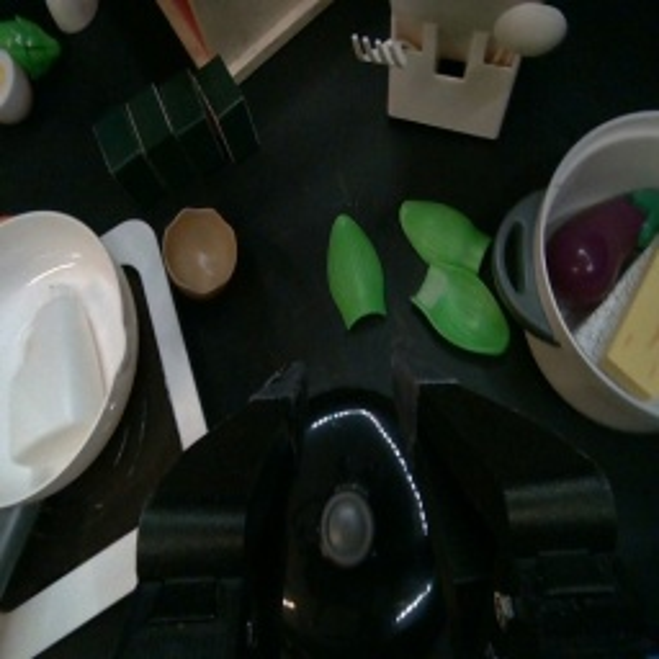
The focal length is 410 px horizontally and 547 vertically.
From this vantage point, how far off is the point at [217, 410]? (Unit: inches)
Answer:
9.8 inches
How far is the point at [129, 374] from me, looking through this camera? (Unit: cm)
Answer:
22.7 centimeters
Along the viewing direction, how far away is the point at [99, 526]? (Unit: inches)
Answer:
8.8 inches
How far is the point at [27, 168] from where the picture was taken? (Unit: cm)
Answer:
32.6 centimeters
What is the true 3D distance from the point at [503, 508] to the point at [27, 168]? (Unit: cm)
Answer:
39.7 centimeters
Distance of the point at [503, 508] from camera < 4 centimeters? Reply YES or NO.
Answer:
NO
